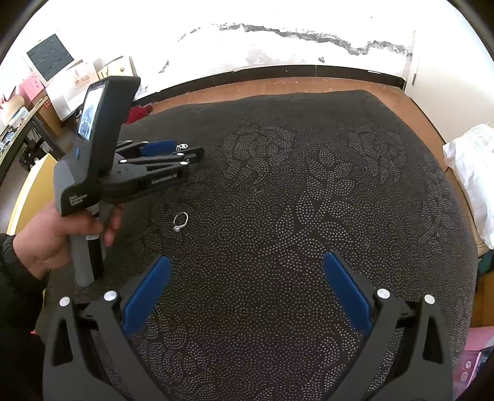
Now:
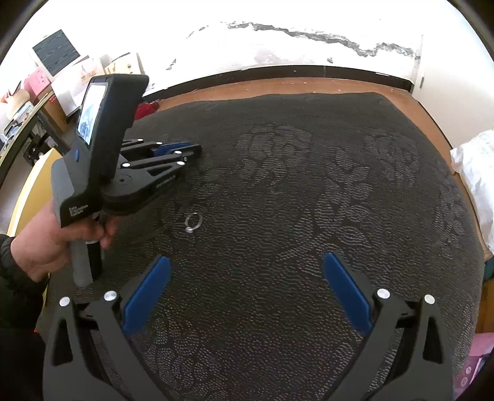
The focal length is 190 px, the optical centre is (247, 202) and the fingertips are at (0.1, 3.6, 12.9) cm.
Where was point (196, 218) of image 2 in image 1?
[183, 217]
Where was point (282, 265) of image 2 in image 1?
[264, 260]
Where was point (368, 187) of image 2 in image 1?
[350, 183]
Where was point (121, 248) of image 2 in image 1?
[118, 246]
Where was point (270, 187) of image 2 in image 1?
[253, 185]
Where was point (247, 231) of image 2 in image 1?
[231, 229]
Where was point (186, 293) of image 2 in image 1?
[174, 288]
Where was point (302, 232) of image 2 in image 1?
[283, 228]
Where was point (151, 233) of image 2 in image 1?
[142, 233]
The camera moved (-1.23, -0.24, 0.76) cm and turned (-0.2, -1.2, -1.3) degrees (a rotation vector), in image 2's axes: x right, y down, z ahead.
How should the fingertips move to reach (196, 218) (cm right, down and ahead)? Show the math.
Match in image 1: (183, 217)
Lens distortion: small
Without the rotation = (183, 217) rotated by (0.2, 1.2, 1.3) degrees = (187, 215)
Disparity in x = 187 - 196 = -9 px, too small to triangulate
Depth ≈ 18.8 cm
Right of the camera ≈ -5.2 cm
Down from the camera ≈ 1.7 cm
Offset = (right, down, depth) - fingertips = (-5.2, 1.7, 18.8) - (0.1, 3.6, 12.9) = (-5.3, -1.9, 5.9) cm
Between the fingers? no
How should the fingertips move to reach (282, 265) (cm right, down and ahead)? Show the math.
Match in image 1: (264, 260)
Lens distortion: too large to triangulate
Depth ≈ 14.9 cm
Right of the camera ≈ 2.9 cm
Down from the camera ≈ 5.2 cm
Offset = (right, down, depth) - fingertips = (2.9, 5.2, 14.9) - (0.1, 3.6, 12.9) = (2.8, 1.6, 2.0) cm
Between the fingers? no
